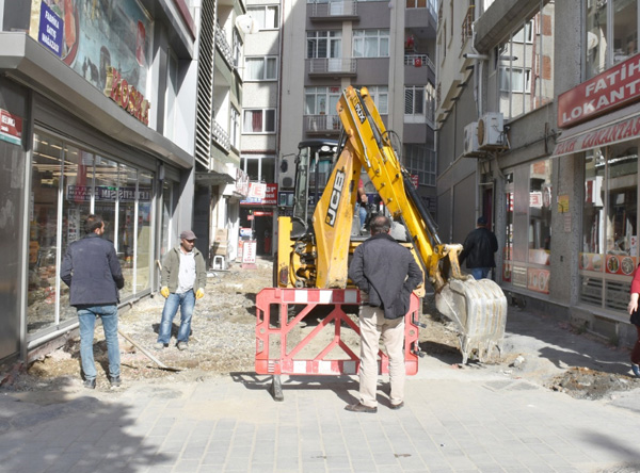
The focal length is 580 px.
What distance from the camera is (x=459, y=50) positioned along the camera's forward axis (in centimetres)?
2009

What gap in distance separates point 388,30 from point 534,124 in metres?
22.3

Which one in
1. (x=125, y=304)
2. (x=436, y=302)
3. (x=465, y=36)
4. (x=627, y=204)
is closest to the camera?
(x=436, y=302)

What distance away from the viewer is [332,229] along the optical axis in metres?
8.29

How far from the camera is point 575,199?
416 inches

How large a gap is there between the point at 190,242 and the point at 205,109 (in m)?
9.78

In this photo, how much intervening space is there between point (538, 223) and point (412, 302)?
742 centimetres

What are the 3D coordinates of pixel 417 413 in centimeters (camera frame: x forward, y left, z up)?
(548, -92, -168)

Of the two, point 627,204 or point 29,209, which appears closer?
point 29,209

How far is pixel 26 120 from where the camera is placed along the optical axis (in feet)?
21.3

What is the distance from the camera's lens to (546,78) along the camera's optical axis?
1228 cm

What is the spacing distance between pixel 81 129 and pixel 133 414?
4.79 metres

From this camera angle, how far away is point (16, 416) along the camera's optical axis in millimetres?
5102

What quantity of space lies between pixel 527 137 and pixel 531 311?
3.85m

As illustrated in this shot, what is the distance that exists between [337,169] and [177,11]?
7.39m

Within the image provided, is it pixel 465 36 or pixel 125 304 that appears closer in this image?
pixel 125 304

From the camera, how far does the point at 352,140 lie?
314 inches

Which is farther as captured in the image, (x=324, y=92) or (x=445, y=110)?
(x=324, y=92)

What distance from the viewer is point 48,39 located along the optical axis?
22.9 feet

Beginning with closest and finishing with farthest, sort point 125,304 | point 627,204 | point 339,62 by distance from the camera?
1. point 627,204
2. point 125,304
3. point 339,62

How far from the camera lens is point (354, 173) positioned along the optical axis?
26.7ft

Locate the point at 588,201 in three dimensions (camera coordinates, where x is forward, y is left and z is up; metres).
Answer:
(10.34, -4.78, 0.62)

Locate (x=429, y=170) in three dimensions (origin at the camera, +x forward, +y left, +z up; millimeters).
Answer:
(36125, -6814, 4089)
